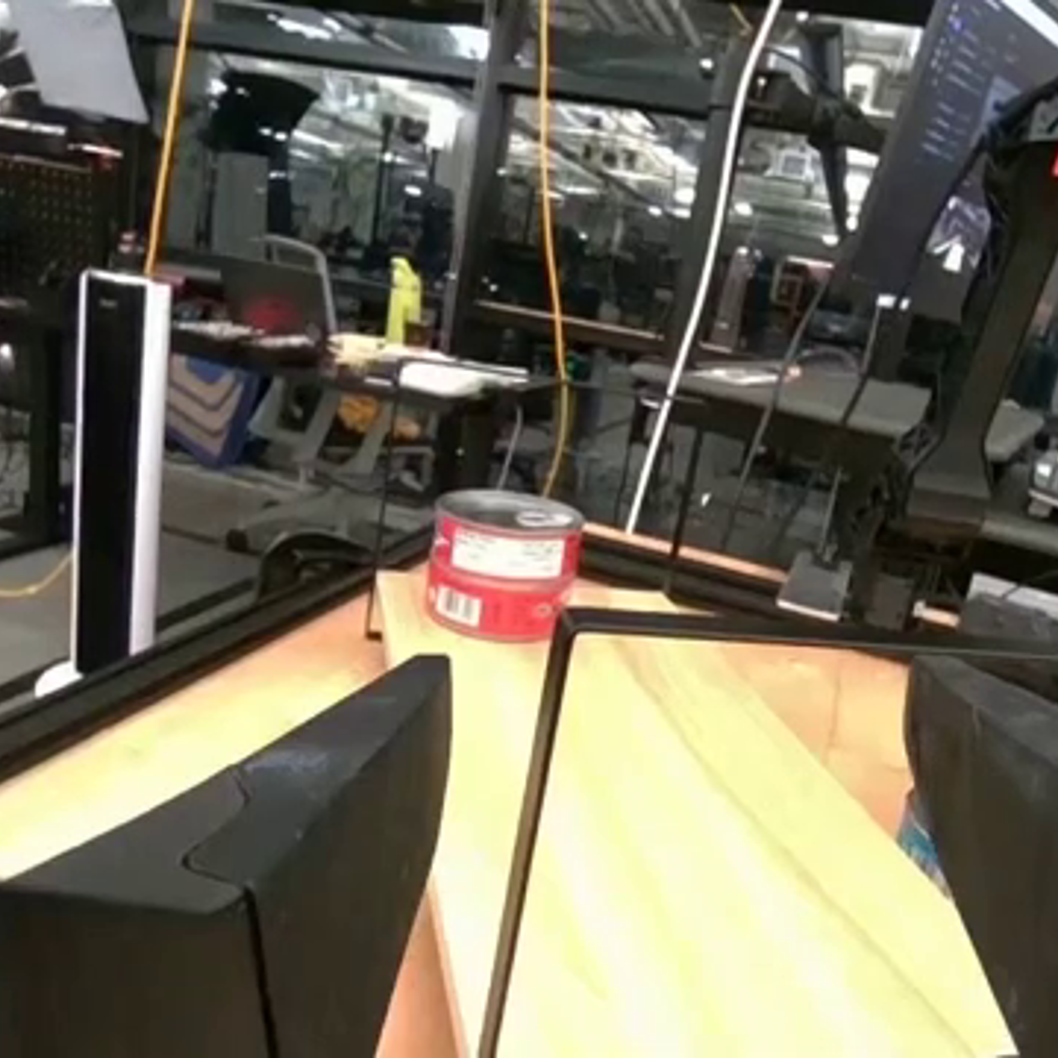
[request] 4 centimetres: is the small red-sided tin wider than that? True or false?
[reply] True
